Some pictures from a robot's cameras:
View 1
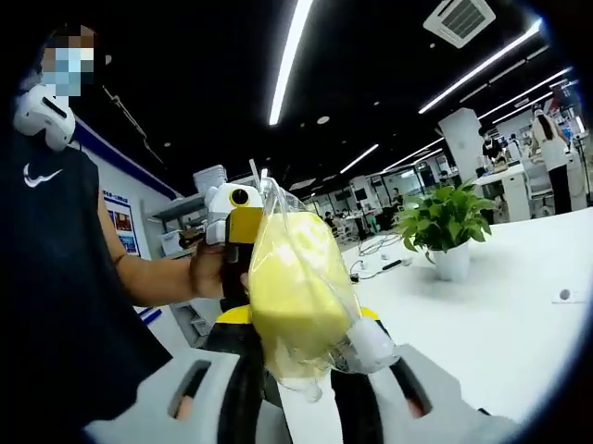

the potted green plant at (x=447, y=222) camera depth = 0.5 m.
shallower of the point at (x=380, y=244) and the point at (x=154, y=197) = The point at (x=380, y=244).
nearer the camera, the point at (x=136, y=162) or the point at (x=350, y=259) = The point at (x=350, y=259).
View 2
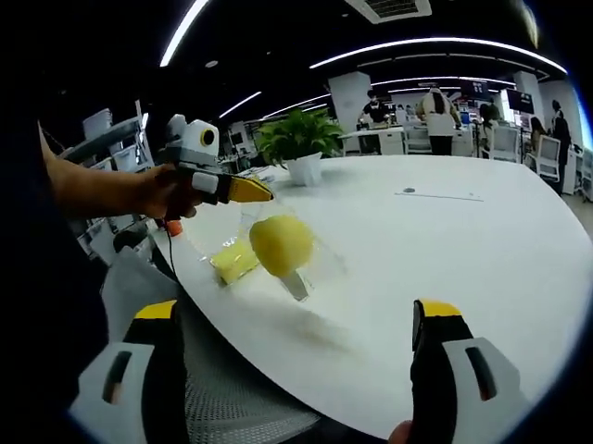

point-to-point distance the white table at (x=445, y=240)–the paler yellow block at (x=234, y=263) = 0.4 m.
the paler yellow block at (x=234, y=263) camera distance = 0.4 m.
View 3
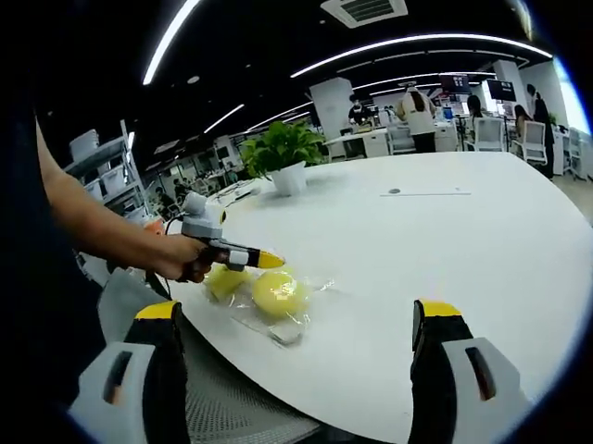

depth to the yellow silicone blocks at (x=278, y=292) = 0.3 m.
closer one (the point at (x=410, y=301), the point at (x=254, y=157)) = The point at (x=410, y=301).
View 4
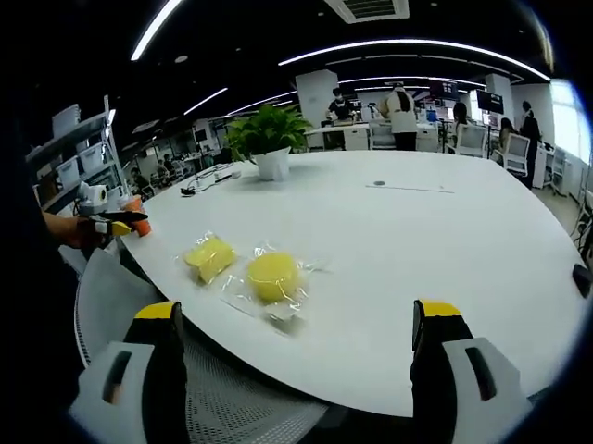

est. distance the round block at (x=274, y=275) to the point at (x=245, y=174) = 1.0 m.
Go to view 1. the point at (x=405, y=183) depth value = 5.1 m.
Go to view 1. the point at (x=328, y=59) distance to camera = 1.8 m.
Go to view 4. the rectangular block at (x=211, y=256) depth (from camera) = 0.3 m.
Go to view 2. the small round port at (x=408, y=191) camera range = 0.5 m.
